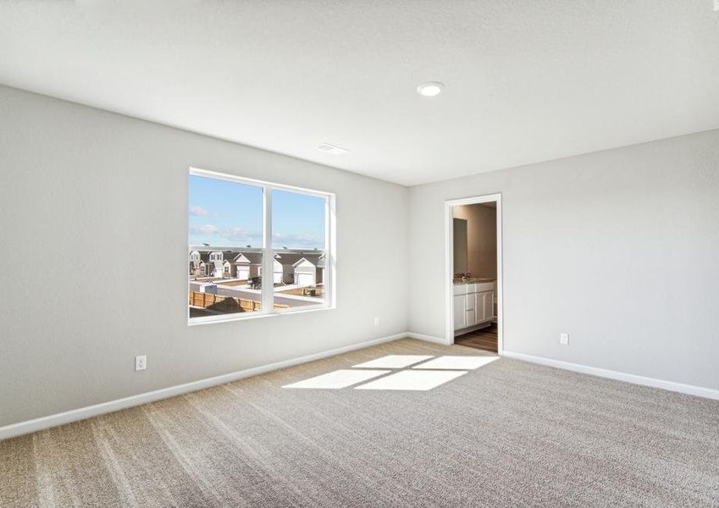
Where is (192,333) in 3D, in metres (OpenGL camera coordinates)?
(-1.59, -0.76, -3.46)

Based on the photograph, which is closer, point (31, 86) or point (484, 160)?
point (31, 86)

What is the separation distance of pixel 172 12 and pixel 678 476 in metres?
3.77

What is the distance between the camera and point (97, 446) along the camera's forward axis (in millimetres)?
2436

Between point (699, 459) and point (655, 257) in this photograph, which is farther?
point (655, 257)

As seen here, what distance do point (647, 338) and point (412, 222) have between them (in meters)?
3.28

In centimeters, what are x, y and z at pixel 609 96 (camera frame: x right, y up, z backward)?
(183, 116, -266)

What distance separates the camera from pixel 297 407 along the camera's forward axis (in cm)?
308

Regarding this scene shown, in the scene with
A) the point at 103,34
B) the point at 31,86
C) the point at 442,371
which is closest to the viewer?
the point at 103,34

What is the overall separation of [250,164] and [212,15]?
215cm

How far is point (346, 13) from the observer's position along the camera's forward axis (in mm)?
1796

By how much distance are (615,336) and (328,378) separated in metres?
3.08

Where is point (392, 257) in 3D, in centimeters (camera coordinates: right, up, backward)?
(51, -6, -561)

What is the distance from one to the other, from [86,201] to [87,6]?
1601 millimetres

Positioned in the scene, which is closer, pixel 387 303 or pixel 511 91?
pixel 511 91

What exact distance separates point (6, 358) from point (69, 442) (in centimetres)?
73

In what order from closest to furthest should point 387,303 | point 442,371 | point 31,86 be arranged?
point 31,86, point 442,371, point 387,303

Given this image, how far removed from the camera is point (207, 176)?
145 inches

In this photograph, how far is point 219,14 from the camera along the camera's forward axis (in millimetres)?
1815

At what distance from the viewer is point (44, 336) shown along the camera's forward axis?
8.75 ft

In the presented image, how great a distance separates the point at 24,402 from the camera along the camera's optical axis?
2.58 metres

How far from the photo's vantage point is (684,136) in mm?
3469

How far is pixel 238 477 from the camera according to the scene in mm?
2113
